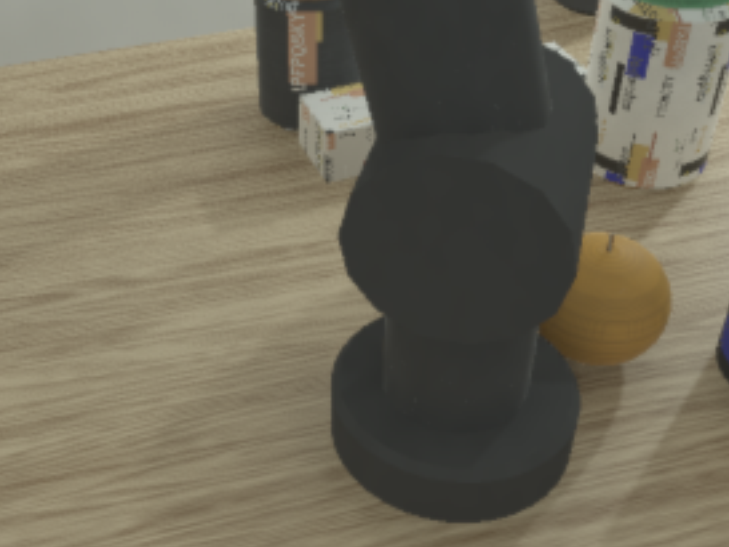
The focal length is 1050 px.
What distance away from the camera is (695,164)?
0.646 meters

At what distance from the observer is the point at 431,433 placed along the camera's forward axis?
455mm

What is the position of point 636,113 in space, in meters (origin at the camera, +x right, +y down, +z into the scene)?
(0.153, -0.091, 0.618)

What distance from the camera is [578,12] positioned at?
0.833 m

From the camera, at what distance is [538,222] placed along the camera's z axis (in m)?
0.360

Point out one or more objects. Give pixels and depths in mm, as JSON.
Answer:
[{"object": "jar", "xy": [297, 30], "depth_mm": 646}]

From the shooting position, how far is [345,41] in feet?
2.170

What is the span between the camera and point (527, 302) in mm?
383

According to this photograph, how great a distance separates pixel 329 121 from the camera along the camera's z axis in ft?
2.107

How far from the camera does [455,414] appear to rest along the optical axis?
0.448m
